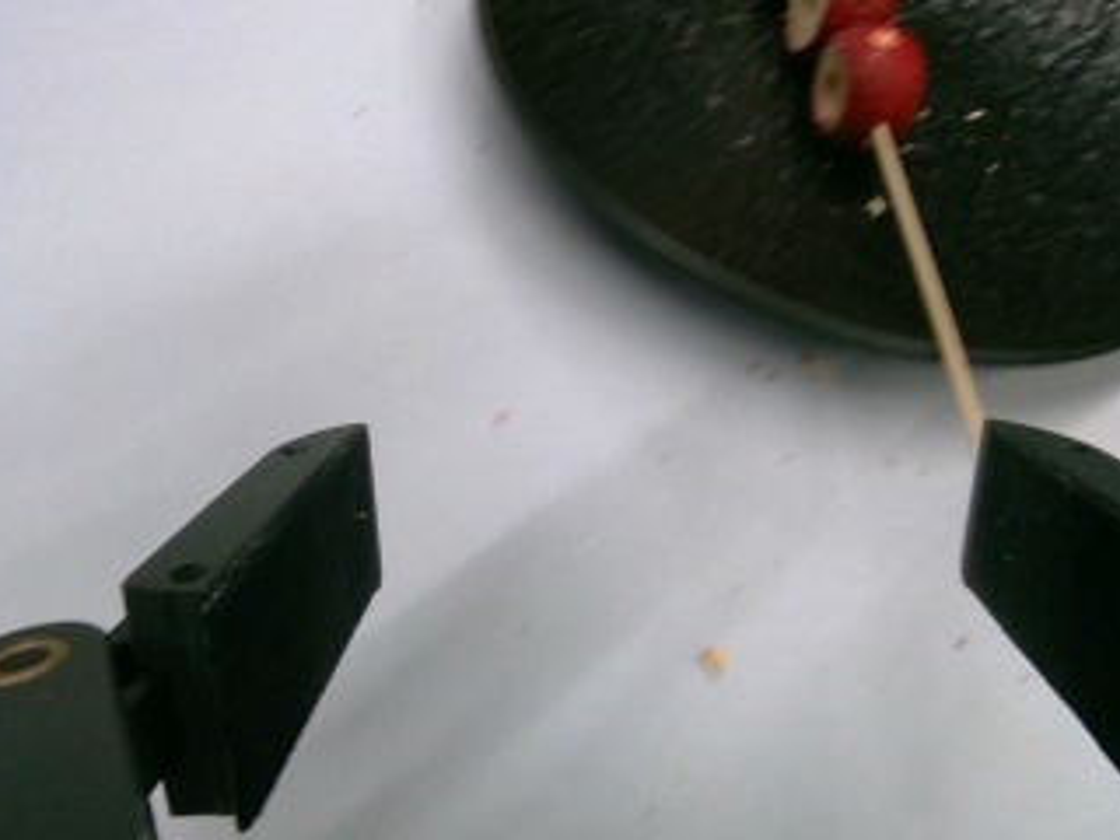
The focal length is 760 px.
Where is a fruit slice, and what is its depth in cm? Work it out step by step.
Position in the image: (873, 61)
Edge pixels: (813, 85), (925, 85)
Apparent size = 925 − 813 = 112 px
Actual size ≈ 2.6 cm
Depth = focal length × actual size / apparent size = 760 × 2.6 / 112 = 17.6 cm
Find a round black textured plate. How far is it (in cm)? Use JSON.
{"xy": [1069, 148], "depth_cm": 21.0}
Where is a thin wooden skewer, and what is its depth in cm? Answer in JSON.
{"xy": [894, 173], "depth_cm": 18.5}
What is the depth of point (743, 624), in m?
0.14
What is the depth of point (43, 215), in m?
0.16
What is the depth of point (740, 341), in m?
0.17
